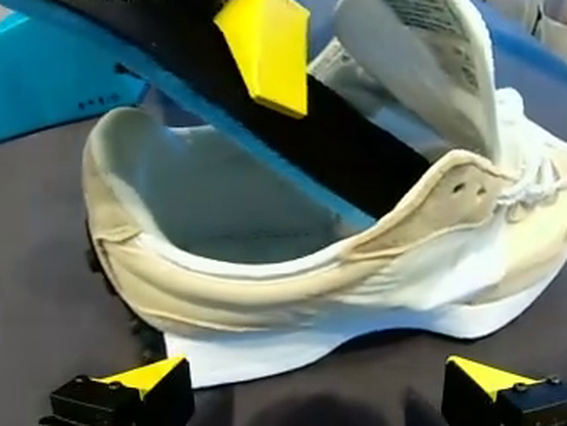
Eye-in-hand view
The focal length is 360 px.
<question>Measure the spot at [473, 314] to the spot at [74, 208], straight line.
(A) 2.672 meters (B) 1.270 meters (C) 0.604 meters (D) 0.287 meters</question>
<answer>D</answer>
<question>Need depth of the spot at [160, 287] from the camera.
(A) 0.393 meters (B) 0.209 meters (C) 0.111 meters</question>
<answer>C</answer>
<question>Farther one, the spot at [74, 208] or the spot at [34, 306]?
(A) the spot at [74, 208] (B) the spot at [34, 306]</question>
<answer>A</answer>
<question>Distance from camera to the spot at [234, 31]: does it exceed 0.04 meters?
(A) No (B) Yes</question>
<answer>B</answer>
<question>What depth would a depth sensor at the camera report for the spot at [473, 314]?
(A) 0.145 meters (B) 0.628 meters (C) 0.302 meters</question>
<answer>A</answer>
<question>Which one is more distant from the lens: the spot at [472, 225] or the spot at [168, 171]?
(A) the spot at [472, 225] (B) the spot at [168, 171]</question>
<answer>B</answer>
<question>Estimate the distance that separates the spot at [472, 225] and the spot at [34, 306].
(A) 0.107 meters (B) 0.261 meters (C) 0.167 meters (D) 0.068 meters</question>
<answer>B</answer>
